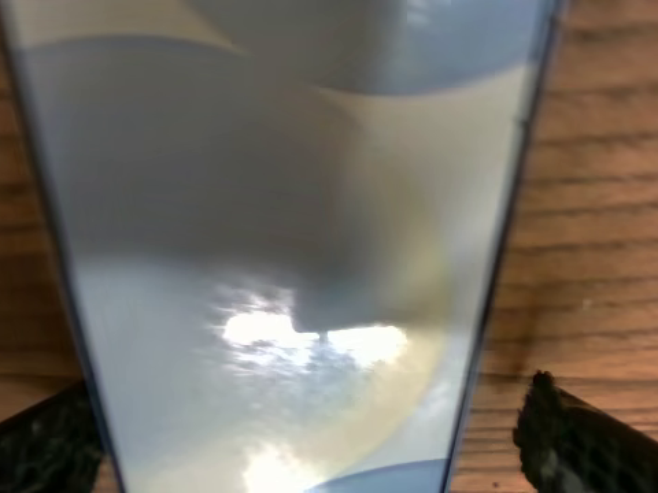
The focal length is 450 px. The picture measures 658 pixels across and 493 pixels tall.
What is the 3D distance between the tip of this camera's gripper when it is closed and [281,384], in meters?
0.009

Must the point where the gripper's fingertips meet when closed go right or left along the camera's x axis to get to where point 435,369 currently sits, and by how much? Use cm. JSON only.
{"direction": "right", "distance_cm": 2.6}

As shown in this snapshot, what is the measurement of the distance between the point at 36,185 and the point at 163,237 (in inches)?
0.86

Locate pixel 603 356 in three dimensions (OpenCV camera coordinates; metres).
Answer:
(0.062, 0.025, 0.101)

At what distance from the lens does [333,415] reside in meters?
0.101

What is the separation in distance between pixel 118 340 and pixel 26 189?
33 mm

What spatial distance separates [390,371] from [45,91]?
81 millimetres

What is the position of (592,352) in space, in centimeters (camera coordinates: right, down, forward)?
(5.9, 2.4, 10.0)

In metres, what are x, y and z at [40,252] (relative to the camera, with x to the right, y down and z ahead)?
(-0.051, 0.001, 0.077)

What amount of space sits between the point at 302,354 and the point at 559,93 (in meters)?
0.067

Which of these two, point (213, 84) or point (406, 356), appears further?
point (406, 356)

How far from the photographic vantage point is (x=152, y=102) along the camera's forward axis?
0.223 feet

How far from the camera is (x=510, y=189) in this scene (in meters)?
0.080

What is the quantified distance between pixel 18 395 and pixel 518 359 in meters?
0.107

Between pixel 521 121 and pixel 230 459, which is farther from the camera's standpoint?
pixel 230 459

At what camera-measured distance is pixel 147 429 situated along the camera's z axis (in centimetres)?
9.7

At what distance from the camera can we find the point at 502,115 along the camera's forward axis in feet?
0.244

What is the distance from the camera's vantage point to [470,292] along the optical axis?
8.9cm

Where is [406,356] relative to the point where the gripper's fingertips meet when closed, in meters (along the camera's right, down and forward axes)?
(0.019, -0.011, 0.000)

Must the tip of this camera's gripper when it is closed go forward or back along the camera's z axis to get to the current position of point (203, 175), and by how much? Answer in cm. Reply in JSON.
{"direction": "back", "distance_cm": 2.1}

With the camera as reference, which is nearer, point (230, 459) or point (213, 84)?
point (213, 84)

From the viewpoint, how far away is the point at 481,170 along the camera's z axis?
0.256ft

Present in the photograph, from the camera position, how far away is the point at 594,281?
0.091m

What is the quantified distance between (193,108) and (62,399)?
0.058m

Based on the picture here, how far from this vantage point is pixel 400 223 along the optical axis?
8.1 centimetres
